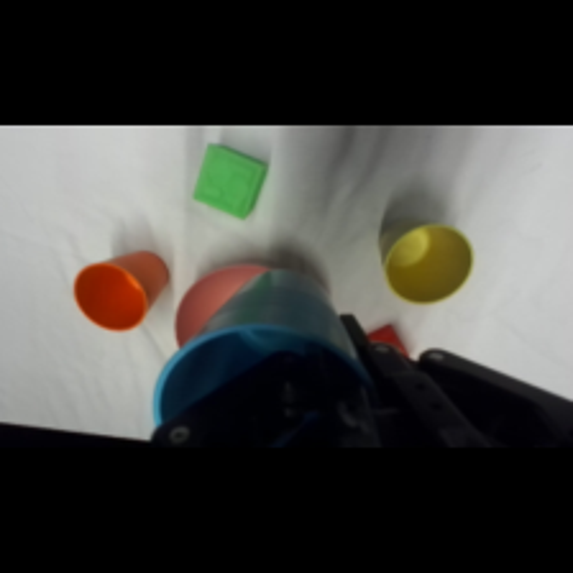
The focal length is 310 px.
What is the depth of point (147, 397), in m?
0.478
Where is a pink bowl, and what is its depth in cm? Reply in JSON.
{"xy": [205, 298], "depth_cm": 37.0}
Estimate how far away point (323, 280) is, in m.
0.382
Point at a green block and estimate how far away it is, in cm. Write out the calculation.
Pixel: (228, 182)
Edge pixels: (202, 171), (257, 191)
Span in the image = sqrt((257 - 202)^2 + (191 - 171)^2) = 59 px
Physical span ≈ 5.6 cm
Depth = focal length * physical span / span in the image = 310 * 5.6 / 59 = 29.4 cm
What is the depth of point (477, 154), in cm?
31.9
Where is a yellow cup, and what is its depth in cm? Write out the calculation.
Pixel: (423, 264)
Edge pixels: (384, 263), (471, 263)
Span in the image = 471 - 384 = 87 px
Physical span ≈ 9.3 cm
Depth = focal length * physical span / span in the image = 310 * 9.3 / 87 = 33.1 cm
